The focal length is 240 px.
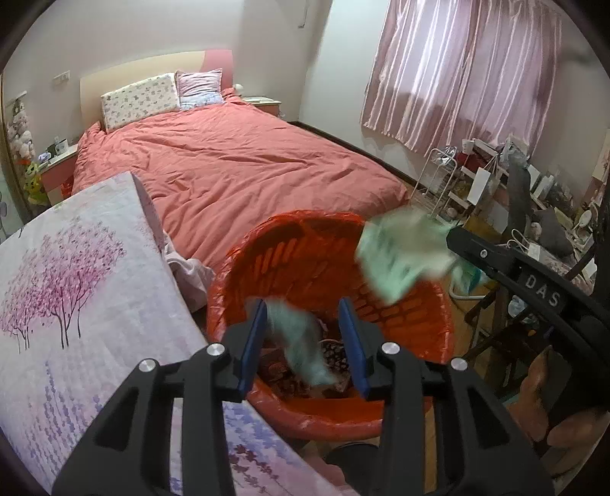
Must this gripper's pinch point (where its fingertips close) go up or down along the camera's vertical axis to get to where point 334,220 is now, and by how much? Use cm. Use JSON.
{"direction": "up", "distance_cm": 7.2}

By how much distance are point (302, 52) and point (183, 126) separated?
191.9cm

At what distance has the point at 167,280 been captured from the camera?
192 mm

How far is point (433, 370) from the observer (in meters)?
0.068

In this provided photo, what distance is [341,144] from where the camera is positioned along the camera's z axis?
2518mm

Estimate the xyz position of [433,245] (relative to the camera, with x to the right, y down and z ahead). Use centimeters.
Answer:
(9.2, -0.3, 14.9)

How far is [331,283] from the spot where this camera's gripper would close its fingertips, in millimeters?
247

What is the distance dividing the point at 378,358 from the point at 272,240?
0.747 feet

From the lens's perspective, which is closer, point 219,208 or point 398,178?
point 219,208

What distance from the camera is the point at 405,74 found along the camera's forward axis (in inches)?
61.34

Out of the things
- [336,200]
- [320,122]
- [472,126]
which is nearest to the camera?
[336,200]

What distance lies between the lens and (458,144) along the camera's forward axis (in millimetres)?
1531

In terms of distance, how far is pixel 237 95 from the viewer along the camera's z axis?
183.5cm

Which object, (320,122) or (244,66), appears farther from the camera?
(320,122)

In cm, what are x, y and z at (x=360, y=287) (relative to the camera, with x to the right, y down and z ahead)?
(8.9, 6.2, 36.3)

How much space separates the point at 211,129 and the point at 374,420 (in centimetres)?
146.6

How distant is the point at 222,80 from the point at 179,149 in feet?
4.234

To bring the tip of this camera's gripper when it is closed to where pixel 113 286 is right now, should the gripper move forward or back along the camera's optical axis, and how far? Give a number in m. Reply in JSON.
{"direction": "forward", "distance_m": 0.040}

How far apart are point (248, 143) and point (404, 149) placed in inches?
64.60

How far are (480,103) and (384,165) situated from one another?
1230 millimetres

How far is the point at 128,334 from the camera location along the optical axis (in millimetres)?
144

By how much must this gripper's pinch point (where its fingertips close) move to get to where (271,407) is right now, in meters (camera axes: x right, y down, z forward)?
(-0.024, 0.082, 0.013)

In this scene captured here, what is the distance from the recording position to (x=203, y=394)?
5.3cm

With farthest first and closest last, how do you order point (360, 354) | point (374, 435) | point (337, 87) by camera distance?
point (337, 87) > point (374, 435) > point (360, 354)

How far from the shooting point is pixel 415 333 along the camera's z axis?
0.877 feet

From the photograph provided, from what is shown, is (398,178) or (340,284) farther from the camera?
(398,178)

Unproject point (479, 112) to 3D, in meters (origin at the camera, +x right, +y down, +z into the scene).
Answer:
(1.421, -1.108, 1.252)
